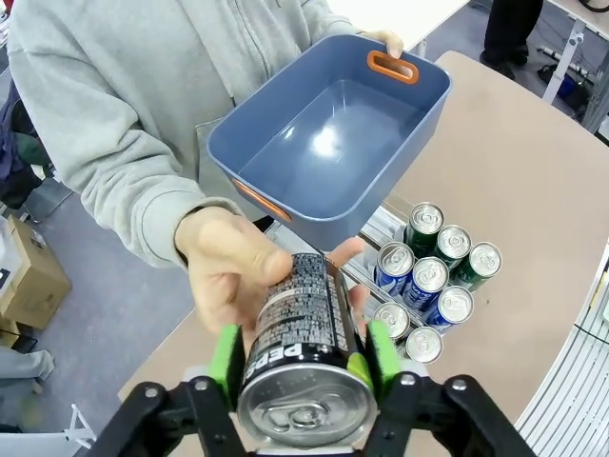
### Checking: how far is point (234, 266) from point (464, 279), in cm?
40.5 cm

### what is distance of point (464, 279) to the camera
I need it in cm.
48.8 cm

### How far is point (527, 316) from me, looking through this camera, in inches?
20.7 in

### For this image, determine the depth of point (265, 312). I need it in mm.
144 mm

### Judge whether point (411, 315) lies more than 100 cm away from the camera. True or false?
False

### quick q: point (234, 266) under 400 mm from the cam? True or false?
True

